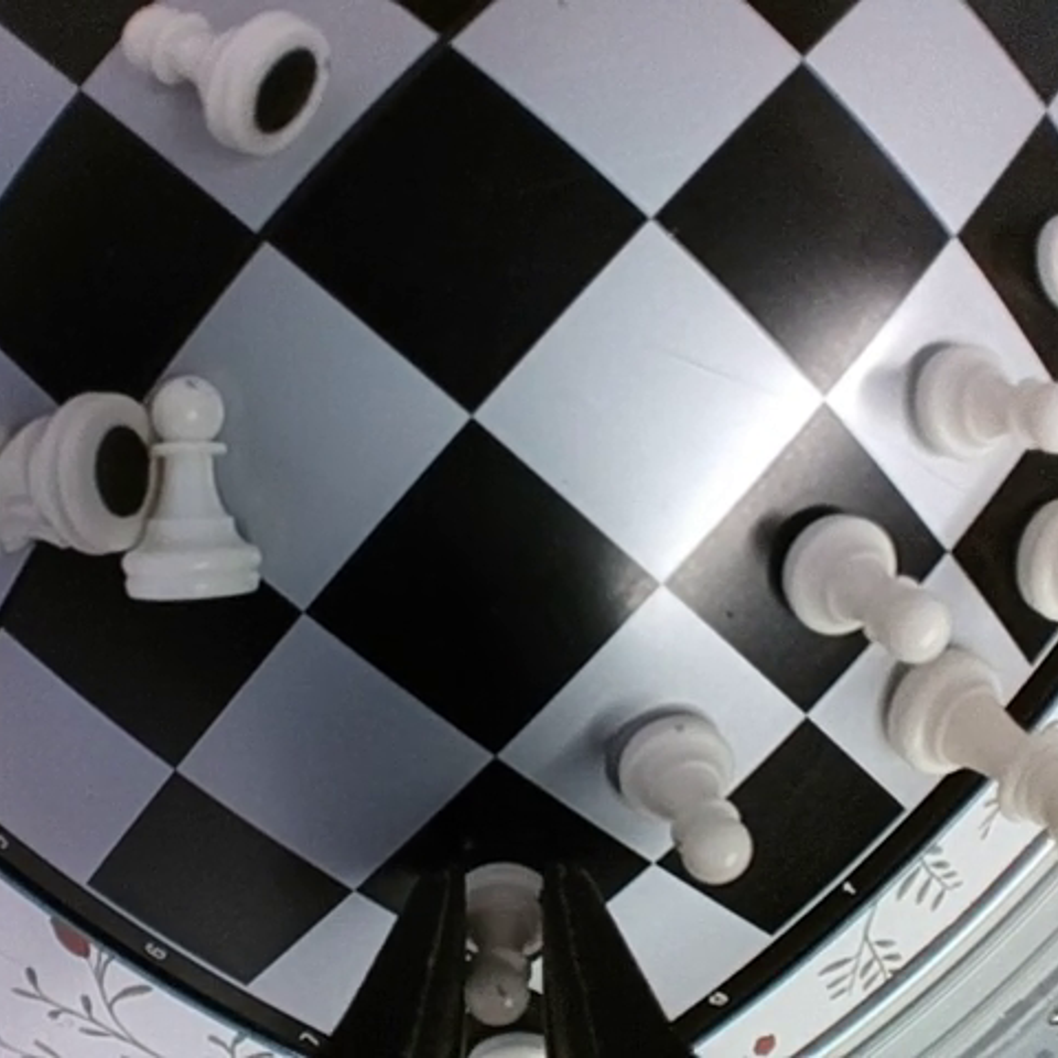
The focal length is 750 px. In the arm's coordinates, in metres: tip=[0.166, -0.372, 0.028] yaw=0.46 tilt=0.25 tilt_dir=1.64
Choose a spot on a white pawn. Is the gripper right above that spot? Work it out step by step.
White pawn: pixel (845, 589)
Going straight down, the gripper lands at: (504, 899)
Offset right in the picture ≈ 0.042 m
Offset up in the picture ≈ 0.044 m
Picture right, in the arm's axes = (cos(yaw), sin(yaw)) = (cos(0.46), sin(0.46)) = (0.896, 0.444)
Picture up, in the arm's axes = (-sin(yaw), cos(yaw)) = (-0.444, 0.896)
Move = offset right · picture right + offset up · picture up = 0.042 · (0.896, 0.444) + 0.044 · (-0.444, 0.896) = (0.018, 0.058) m
Target = tip + move = (0.166, -0.372) + (0.018, 0.058) = (0.184, -0.314) m
Length of the move = √(0.018² + 0.058²) = 0.061 m
Lined up (within 0.02 m)? 0.061 ≥ 0.02, so no
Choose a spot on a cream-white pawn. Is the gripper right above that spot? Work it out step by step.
Cream-white pawn: pixel (973, 408)
Going straight down, the gripper lands at: (504, 899)
Offset right in the picture ≈ 0.060 m
Offset up in the picture ≈ 0.066 m
Picture right, in the arm's axes = (cos(yaw), sin(yaw)) = (cos(0.46), sin(0.46)) = (0.896, 0.444)
Picture up, in the arm's axes = (-sin(yaw), cos(yaw)) = (-0.444, 0.896)
Move = offset right · picture right + offset up · picture up = 0.060 · (0.896, 0.444) + 0.066 · (-0.444, 0.896) = (0.024, 0.086) m
Target = tip + move = (0.166, -0.372) + (0.024, 0.086) = (0.190, -0.286) m
Length of the move = √(0.024² + 0.086²) = 0.089 m
Lined up (within 0.02 m)? 0.089 ≥ 0.02, so no
